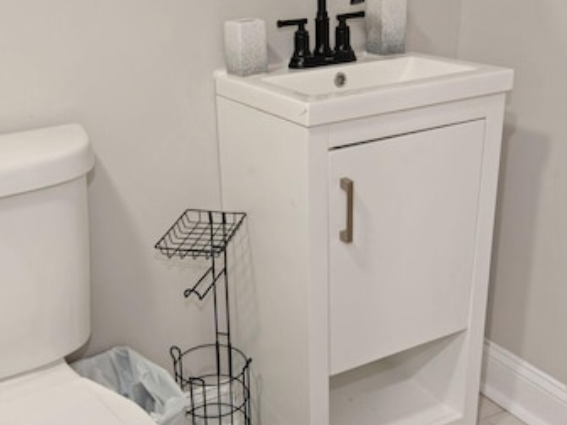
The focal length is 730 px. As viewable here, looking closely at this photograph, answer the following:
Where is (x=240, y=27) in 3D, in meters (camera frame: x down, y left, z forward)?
(-0.36, 0.09, 1.45)

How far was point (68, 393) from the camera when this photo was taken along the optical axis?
1234 millimetres

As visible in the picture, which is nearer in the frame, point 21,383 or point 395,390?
point 21,383

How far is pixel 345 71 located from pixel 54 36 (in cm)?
60

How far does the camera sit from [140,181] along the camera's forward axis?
4.99 feet

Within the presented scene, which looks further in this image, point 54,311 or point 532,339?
point 532,339

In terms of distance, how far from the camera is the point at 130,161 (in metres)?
1.50

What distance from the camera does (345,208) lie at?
134cm

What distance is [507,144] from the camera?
1755 mm

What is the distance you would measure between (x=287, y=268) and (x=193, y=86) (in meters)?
0.43

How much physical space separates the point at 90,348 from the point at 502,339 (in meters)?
1.02

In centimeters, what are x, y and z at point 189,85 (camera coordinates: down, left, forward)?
(-26, 19, 151)

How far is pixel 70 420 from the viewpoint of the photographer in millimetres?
1156

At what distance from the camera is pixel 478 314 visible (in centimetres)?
162

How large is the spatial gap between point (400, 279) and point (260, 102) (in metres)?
0.45

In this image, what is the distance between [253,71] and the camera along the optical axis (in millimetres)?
1500

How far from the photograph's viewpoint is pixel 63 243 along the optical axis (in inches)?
50.4

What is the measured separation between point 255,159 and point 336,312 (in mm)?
336

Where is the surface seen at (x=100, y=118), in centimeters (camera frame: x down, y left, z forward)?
(-19, 37, 144)

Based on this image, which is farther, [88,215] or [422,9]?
[422,9]

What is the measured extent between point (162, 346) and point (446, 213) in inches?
27.7
